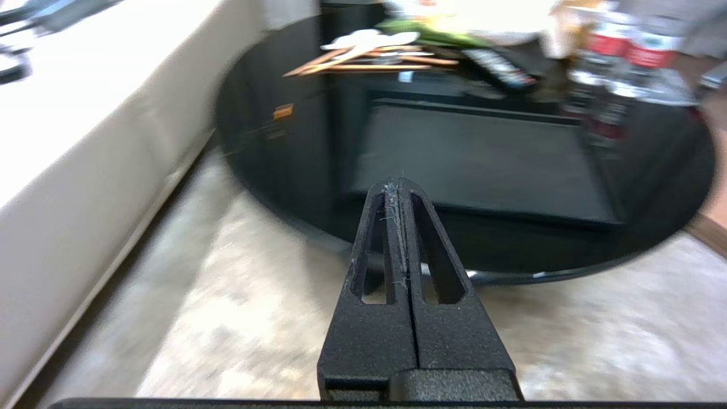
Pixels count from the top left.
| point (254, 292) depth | 92.6 centimeters |
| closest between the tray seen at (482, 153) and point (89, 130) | The tray seen at (482, 153) |
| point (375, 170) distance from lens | 56.9 centimeters |
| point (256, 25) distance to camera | 148.5 centimeters |
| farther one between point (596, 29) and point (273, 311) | Point (273, 311) |
